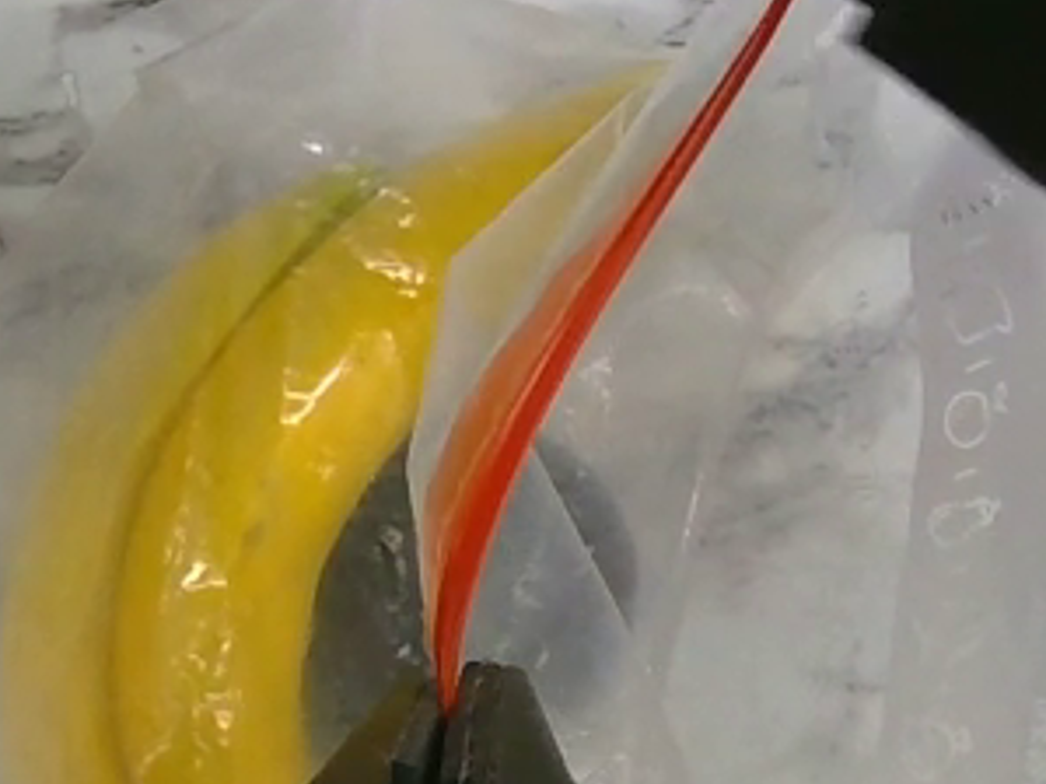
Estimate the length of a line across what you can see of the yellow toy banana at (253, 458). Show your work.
True span ≈ 5.5 cm
Edges: (89, 381), (355, 506)
Apparent span = sqrt((355 - 89)^2 + (506 - 381)^2) = 294 px
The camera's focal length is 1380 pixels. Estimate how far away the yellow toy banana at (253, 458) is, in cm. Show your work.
Distance = focal length * true span / apparent span = 1380 * 5.5 / 294 = 25.8 cm
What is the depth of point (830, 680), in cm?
33.0
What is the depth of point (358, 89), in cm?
29.4
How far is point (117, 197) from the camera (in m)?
0.266
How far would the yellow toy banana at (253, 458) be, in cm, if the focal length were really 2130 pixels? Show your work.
Distance = focal length * true span / apparent span = 2130 * 5.5 / 294 = 39.8 cm
